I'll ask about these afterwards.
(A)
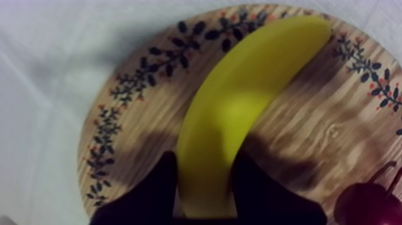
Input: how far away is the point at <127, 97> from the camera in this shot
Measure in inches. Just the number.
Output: 6
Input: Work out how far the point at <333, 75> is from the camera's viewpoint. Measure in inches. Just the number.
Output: 5
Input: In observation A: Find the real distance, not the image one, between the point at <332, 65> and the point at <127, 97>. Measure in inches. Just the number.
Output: 6
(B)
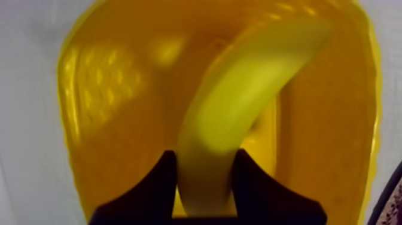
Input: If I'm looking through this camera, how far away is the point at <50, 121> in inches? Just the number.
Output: 10
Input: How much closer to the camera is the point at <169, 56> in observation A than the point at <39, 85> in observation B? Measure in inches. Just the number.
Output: 4
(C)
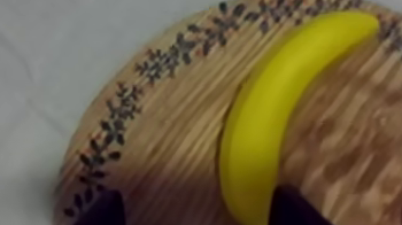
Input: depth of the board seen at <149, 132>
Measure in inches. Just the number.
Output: 11
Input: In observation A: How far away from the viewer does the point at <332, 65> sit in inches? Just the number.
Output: 5
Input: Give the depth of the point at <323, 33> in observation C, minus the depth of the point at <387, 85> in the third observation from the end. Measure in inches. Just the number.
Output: 5
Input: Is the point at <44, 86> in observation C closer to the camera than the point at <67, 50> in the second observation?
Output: Nope
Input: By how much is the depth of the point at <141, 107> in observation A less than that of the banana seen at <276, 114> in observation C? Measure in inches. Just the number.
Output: 4
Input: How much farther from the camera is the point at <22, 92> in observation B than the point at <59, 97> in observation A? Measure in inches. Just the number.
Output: 3
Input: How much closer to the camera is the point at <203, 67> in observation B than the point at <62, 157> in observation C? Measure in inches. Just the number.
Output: 3
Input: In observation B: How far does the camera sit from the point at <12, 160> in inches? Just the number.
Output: 11
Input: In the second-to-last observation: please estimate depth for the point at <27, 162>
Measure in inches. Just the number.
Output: 11
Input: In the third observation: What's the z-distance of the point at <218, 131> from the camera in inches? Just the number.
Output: 11
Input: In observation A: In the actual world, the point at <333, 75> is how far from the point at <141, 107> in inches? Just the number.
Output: 5
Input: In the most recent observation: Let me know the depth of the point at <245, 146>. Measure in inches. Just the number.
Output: 10
